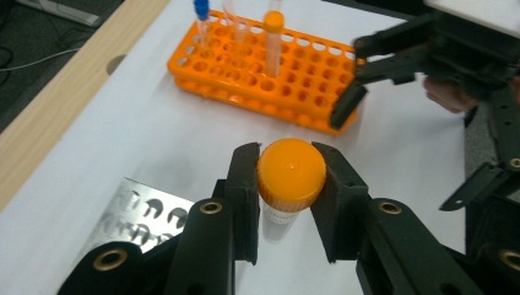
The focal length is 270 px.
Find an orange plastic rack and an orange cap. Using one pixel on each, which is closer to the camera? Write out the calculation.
Orange plastic rack: at (217, 69), depth ≈ 33.9 cm
Orange cap: at (291, 162), depth ≈ 7.8 cm
Depths: 7.8 < 33.9
Answer: orange cap
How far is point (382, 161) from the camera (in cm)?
33.9
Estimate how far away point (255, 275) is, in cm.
27.6
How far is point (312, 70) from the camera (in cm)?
34.6
